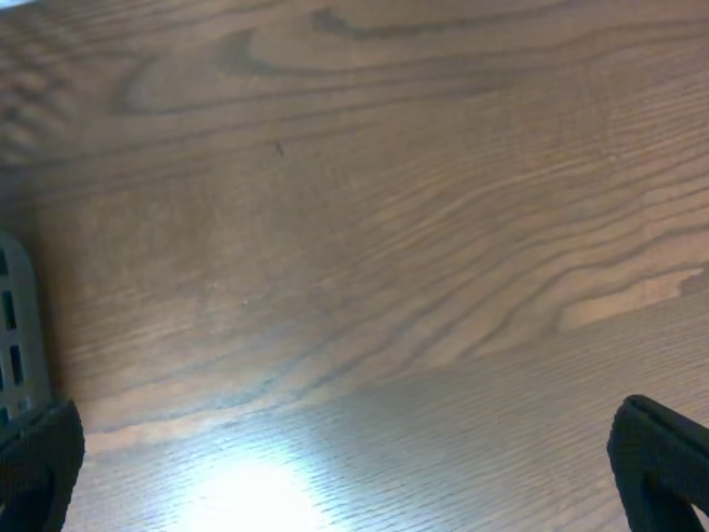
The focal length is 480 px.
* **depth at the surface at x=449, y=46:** 15 in
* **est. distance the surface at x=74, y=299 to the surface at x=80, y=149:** 4 in
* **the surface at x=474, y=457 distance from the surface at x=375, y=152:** 10 in
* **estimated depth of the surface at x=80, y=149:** 14 in
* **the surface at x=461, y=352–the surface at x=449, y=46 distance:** 9 in
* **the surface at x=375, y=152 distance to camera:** 14 in
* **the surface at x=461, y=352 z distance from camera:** 14 in
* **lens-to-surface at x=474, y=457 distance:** 14 in
